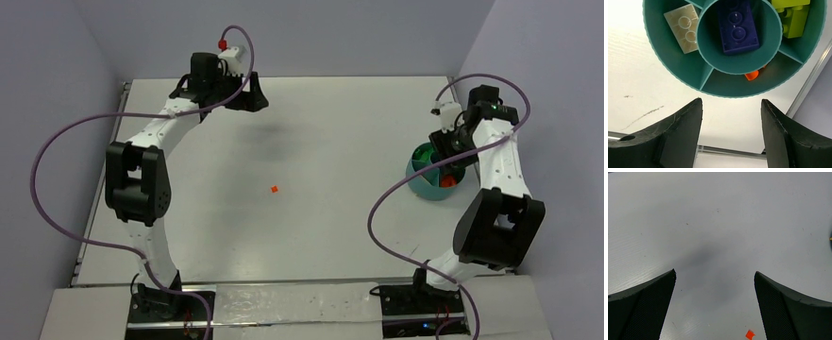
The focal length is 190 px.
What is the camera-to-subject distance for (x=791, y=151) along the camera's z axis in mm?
61

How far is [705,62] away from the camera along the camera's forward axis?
22.9 centimetres

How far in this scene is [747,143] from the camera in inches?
15.33

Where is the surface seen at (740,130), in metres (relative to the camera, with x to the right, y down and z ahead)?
(0.039, 0.089, 0.366)

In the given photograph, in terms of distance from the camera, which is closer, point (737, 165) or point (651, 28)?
point (651, 28)

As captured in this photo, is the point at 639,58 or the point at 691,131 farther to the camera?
the point at 639,58

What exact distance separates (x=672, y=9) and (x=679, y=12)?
0.014 metres

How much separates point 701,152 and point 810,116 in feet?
0.729

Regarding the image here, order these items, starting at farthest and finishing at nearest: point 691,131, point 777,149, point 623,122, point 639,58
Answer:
point 623,122 > point 639,58 > point 691,131 > point 777,149

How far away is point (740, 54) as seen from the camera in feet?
0.578

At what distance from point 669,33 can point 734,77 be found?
85 mm

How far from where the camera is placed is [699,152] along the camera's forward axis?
15.37 inches

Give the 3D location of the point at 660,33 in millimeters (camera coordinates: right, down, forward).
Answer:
(-55, -48, 185)

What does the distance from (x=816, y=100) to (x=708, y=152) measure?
0.760ft

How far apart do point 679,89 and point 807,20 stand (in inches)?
8.29

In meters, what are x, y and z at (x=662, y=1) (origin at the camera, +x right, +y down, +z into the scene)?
(-0.054, -0.079, 0.185)

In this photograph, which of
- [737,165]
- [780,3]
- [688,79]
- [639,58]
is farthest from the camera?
[737,165]

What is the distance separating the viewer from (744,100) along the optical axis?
1.061ft

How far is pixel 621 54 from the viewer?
0.277 m

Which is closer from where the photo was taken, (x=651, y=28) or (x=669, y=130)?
(x=669, y=130)

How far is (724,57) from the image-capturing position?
0.563 ft

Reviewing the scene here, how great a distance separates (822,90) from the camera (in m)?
0.316

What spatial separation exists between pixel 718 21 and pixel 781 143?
0.487ft
